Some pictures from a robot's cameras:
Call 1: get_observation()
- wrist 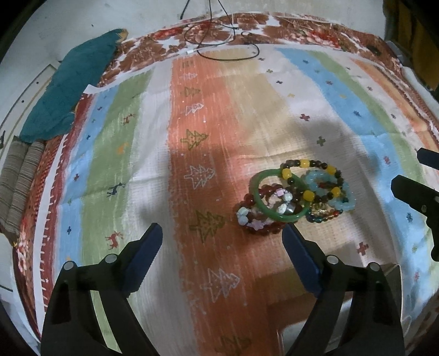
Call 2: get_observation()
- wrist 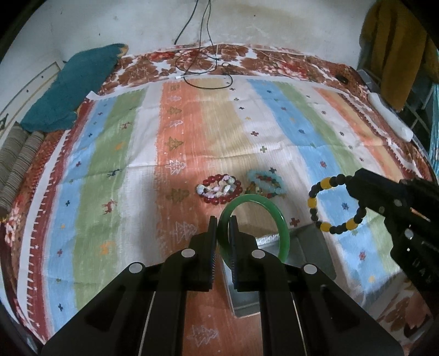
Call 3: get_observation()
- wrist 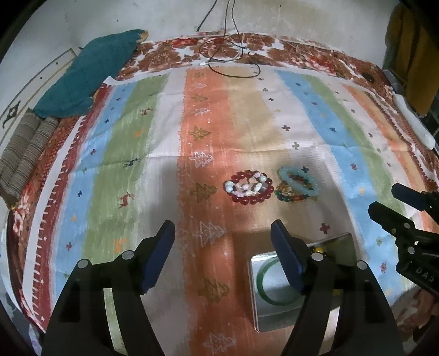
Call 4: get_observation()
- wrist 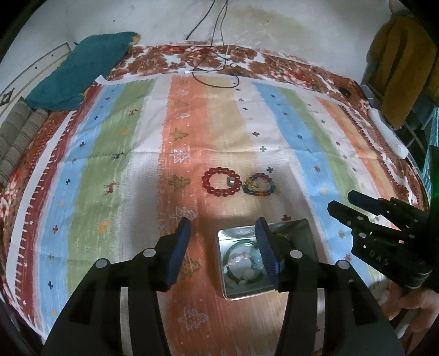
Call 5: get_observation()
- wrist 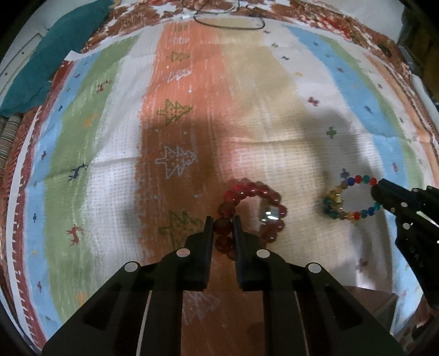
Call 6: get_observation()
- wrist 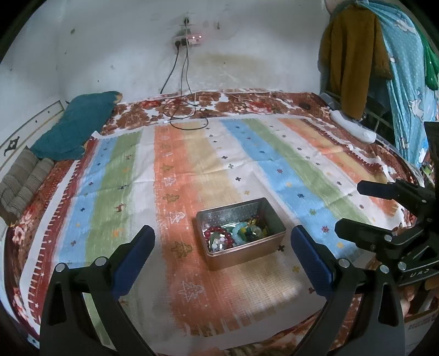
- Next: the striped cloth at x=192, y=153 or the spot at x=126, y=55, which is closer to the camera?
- The striped cloth at x=192, y=153.
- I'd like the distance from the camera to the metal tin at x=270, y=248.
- The depth is 27.8 centimetres.
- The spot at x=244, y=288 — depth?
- It's roughly 23.8 centimetres from the lens.
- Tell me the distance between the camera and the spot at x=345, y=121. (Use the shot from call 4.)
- Approximately 60.6 centimetres.
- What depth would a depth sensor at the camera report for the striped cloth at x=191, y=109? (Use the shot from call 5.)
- Estimated at 18.2 centimetres.
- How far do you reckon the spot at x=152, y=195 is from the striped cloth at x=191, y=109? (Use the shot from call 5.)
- Best guess: 10.6 centimetres.
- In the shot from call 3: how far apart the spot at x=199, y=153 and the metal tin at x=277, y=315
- Roughly 29.0 centimetres in a straight line.
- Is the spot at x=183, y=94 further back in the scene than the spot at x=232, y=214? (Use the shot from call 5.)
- yep
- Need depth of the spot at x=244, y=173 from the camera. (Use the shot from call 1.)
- 21.6 centimetres from the camera.
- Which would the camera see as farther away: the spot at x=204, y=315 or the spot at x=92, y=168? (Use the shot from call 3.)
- It would be the spot at x=92, y=168.
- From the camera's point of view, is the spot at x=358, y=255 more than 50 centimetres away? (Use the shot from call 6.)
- nope
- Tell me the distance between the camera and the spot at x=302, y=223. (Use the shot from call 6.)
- Somewhere near 34.9 centimetres.
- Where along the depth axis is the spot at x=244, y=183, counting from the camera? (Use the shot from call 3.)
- 27.4 centimetres from the camera.
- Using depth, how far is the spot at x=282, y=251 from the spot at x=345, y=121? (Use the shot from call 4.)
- Best guess: 82.9 centimetres.
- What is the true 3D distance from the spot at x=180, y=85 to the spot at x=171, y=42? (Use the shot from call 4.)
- That's roughly 49.3 centimetres.
